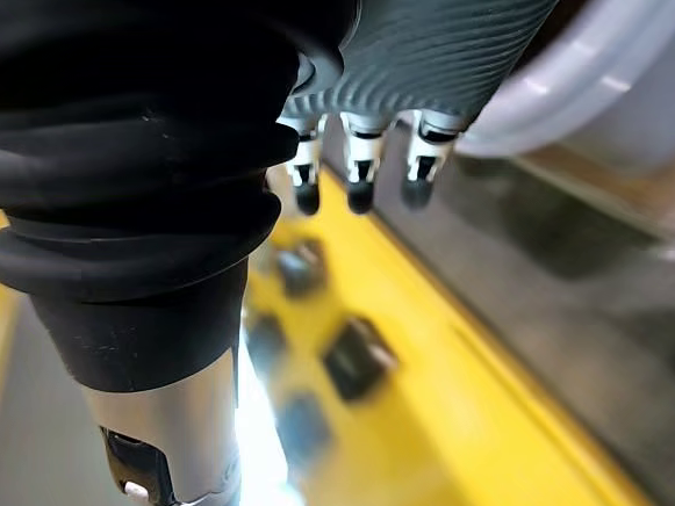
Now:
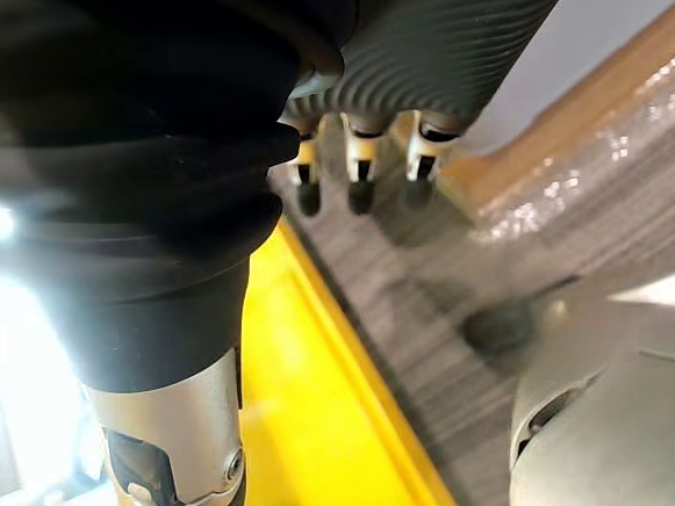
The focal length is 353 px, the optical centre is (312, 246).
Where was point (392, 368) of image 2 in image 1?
[591, 421]
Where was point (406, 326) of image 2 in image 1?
[598, 369]
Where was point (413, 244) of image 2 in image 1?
[581, 272]
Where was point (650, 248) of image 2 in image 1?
out of view
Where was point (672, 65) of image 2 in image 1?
out of view
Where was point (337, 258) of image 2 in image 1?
[491, 301]
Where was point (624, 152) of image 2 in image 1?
out of view
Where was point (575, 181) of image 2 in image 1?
out of view
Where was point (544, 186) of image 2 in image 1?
out of view
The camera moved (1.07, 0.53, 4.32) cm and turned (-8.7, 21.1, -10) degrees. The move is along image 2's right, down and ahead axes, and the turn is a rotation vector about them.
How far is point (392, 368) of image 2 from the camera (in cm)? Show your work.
In image 1: (591, 421)
Lens distortion: small
Without the rotation = (591, 421) rotated by (8.7, -21.1, 10) degrees = (391, 361)
Parallax in y = 361 − 368 = -7 px, too small to triangulate
Estimated depth ≈ 60.1 cm
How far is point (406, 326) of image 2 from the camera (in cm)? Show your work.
In image 1: (598, 369)
Lens distortion: small
Without the rotation = (598, 369) rotated by (8.7, -21.1, 10) degrees = (405, 323)
Parallax in y = 323 − 326 = -3 px, too small to triangulate
Estimated depth ≈ 59.7 cm
